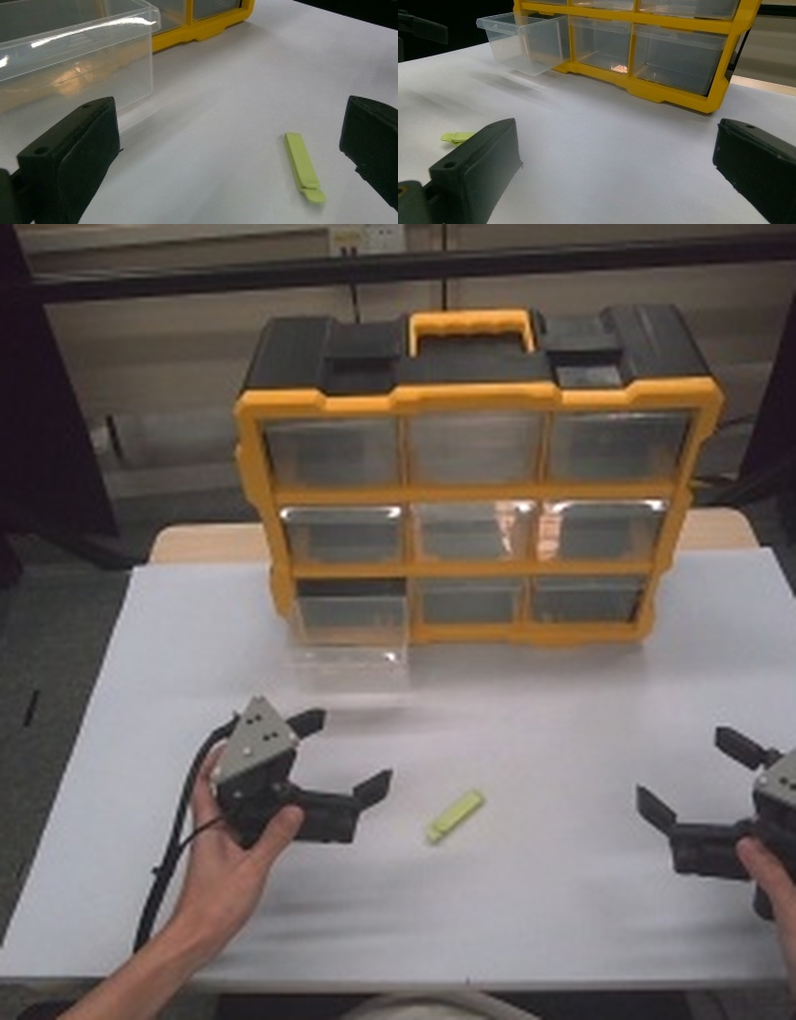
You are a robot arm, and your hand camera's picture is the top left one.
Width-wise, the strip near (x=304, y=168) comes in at 16 mm.
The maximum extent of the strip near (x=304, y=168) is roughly 61 mm.
